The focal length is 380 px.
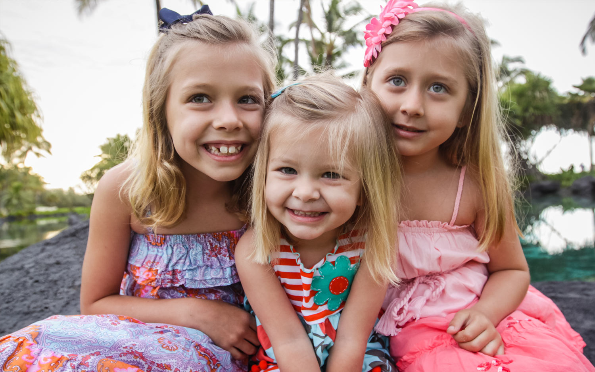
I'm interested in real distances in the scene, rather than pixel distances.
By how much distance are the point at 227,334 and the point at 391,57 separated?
133 cm

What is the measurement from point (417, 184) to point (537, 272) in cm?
483

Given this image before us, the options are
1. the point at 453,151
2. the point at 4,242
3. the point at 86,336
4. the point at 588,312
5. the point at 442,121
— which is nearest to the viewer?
the point at 86,336

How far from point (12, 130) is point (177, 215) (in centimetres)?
1191

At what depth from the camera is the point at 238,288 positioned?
1.80 m

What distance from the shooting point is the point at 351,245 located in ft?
4.87

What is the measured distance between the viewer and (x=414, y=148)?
59.7 inches

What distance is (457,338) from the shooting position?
1.43 metres

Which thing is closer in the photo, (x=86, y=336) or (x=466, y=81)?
(x=86, y=336)

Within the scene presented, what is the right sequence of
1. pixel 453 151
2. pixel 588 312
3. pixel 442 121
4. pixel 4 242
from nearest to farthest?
pixel 442 121
pixel 453 151
pixel 588 312
pixel 4 242

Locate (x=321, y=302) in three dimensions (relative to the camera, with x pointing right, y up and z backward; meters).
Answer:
(0.09, -0.45, -1.44)

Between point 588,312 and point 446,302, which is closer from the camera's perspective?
point 446,302

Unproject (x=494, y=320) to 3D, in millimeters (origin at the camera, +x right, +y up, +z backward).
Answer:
(821, -559, -1561)

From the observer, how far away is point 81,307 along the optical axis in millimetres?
1729

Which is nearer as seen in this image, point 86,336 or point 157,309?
point 86,336

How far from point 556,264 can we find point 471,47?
18.5ft

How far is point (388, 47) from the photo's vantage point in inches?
62.1

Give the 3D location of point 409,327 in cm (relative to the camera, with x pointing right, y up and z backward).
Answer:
(48, -60, -160)

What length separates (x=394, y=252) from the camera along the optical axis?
143 centimetres

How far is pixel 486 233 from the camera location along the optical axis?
5.42ft

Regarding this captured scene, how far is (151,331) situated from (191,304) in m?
0.25

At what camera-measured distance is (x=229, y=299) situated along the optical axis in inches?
68.9

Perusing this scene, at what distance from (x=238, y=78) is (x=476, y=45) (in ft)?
3.36
